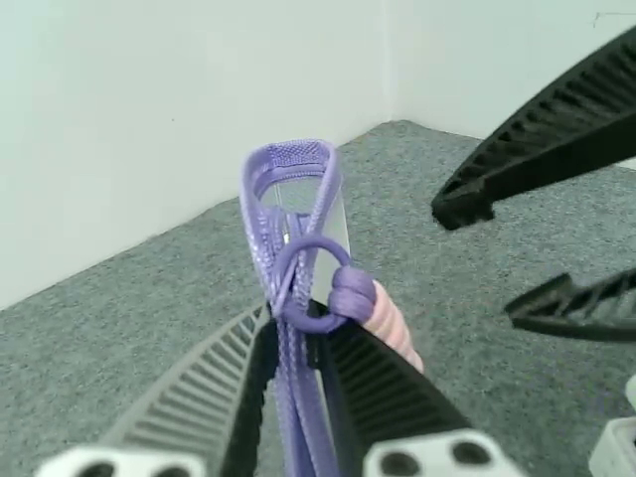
The distance from the camera to the point at (245, 63) is 0.586 m.
Measured in 3D, the distance from the point at (245, 63) to the point at (19, 397) is 0.446 m.
Weighing the point at (580, 423) against the point at (437, 167) for camera distance, the nearer is the point at (580, 423).
The depth of the point at (571, 32) is 0.584 m.
The point at (382, 41) is at a depth of 0.752 m.
A straight line from the point at (437, 167) to the point at (47, 59) would be 0.495 m long.
In this photo, of the point at (47, 59) and the point at (19, 397), the more distant one is the point at (47, 59).
The point at (571, 32) and the point at (580, 423) sit about 0.510 m from each other.
